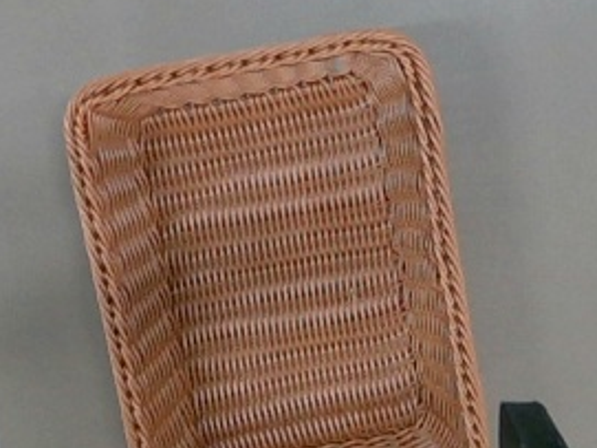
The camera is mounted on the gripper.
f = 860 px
| the surface at (x=549, y=257) depth | 0.63 metres |
| range to the surface at (x=201, y=210) | 0.63 metres |
| the surface at (x=494, y=283) z distance from camera | 0.64 metres |
| d(the surface at (x=435, y=93), the surface at (x=461, y=221)) | 0.12 metres |
| lens-to-surface at (x=461, y=221) distance | 0.63 metres |
| measured depth of the surface at (x=465, y=307) | 0.59 metres |
| the surface at (x=435, y=93) distance to camera | 0.54 metres |
| camera range to the surface at (x=56, y=142) | 0.62 metres |
